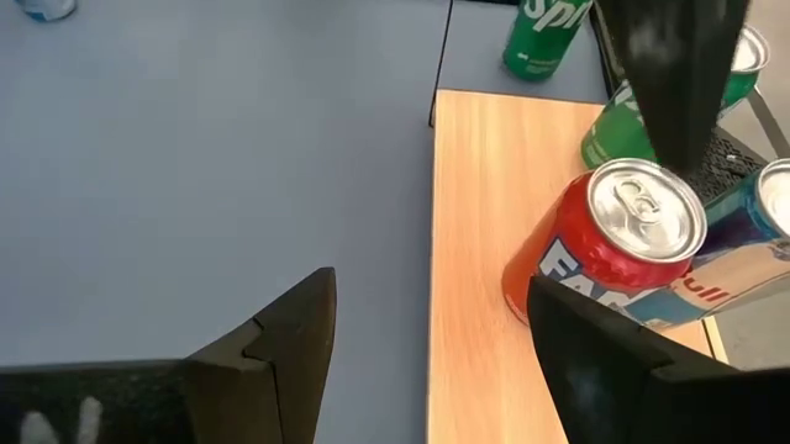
In a NumPy image array indexed as img[row, col] with row 0 at the top, is the row index of the green Sprite can seen at (615, 139) smaller than that of the blue-and-silver Red Bull can seen at (738, 269)? -> yes
A list sorted from nearest to farthest from the camera puts the green Sprite can seen at (615, 139) before the blue-and-silver Red Bull can seen at (738, 269). Is that order correct or wrong? -> wrong
In pixel coordinates where y counts downward from the top row, which of the green Sprite can seen at (615, 139) or the blue-and-silver Red Bull can seen at (738, 269) has the larger y value? -> the blue-and-silver Red Bull can
